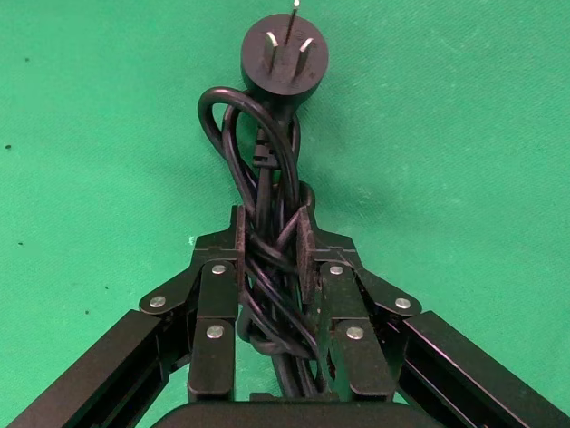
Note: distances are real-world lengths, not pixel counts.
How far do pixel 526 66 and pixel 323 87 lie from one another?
0.300 ft

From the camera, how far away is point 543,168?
0.627 ft

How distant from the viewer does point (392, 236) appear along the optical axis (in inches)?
7.58

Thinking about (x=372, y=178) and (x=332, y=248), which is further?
(x=372, y=178)

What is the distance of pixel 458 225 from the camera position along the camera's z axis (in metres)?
0.193

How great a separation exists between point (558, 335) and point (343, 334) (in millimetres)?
157

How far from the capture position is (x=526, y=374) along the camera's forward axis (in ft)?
0.657

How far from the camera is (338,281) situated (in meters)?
0.121

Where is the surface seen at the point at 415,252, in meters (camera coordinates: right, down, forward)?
(0.062, 0.018, 0.194)

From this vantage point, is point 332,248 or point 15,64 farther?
point 15,64

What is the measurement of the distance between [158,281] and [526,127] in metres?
0.188

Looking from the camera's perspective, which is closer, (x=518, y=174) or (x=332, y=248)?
(x=332, y=248)

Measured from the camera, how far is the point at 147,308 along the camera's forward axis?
0.337 ft

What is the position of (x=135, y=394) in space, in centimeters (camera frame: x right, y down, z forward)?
(-3.6, 4.4, 9.1)

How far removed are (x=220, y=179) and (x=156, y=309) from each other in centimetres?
9.6

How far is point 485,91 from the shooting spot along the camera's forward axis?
188 millimetres

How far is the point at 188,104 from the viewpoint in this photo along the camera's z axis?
0.608ft

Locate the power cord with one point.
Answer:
(265,169)
